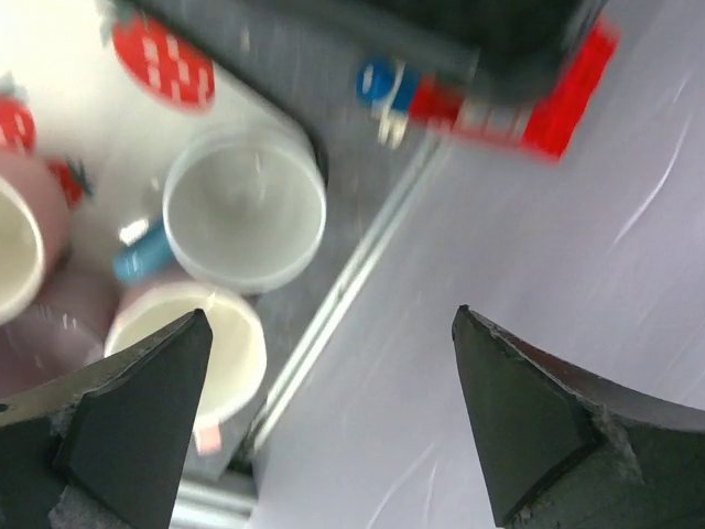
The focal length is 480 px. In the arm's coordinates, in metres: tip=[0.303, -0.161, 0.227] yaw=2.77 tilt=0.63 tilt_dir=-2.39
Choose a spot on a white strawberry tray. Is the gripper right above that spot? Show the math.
White strawberry tray: at (82, 105)
Going straight down, the gripper lands at: (259, 222)
Error right in the image ≈ -0.095 m
Error up in the image ≈ 0.065 m
Image right, in the arm's axes = (cos(yaw), sin(yaw)) = (cos(2.77), sin(2.77)) = (-0.932, 0.363)
Image up, in the arm's axes = (-sin(yaw), cos(yaw)) = (-0.363, -0.932)
Move = error right × image right + error up × image up = -0.095 × (-0.932, 0.363) + 0.065 × (-0.363, -0.932) = (0.065, -0.095) m
Target = tip + move = (0.303, -0.161) + (0.065, -0.095) = (0.368, -0.256) m
Distance to move = √(0.065² + (-0.095)²) = 0.115 m
Lined up (within 0.02 m)? 0.115 ≥ 0.02, so no
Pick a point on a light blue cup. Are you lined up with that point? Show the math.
Light blue cup: at (247, 211)
Going straight down, the gripper lands at: (259, 222)
Error right in the image ≈ -0.005 m
Error up in the image ≈ 0.005 m
Image right, in the arm's axes = (cos(yaw), sin(yaw)) = (cos(2.77), sin(2.77)) = (-0.932, 0.363)
Image up, in the arm's axes = (-sin(yaw), cos(yaw)) = (-0.363, -0.932)
Move = error right × image right + error up × image up = -0.005 × (-0.932, 0.363) + 0.005 × (-0.363, -0.932) = (0.003, -0.006) m
Target = tip + move = (0.303, -0.161) + (0.003, -0.006) = (0.306, -0.167) m
Distance to move = √(0.003² + (-0.006)²) = 0.007 m
Lined up (within 0.02 m)? 0.007 < 0.02, so yes
